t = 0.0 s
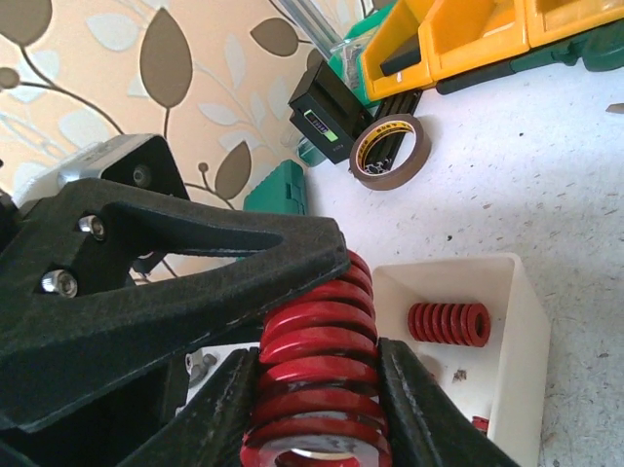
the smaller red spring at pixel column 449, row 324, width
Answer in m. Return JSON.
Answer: {"value_m": 0.028}
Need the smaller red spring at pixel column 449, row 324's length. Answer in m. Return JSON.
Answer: {"value_m": 0.058}
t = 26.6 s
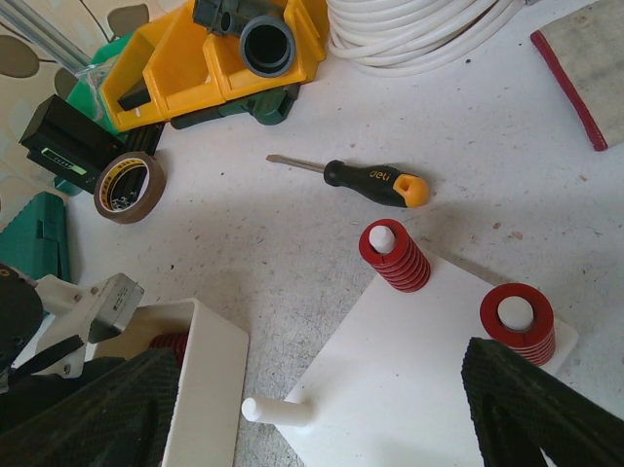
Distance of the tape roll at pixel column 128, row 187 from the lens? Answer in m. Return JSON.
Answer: {"value_m": 0.527}
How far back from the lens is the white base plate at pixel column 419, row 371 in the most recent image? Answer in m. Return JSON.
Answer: {"value_m": 0.235}
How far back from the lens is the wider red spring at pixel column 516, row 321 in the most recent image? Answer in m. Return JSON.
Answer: {"value_m": 0.165}
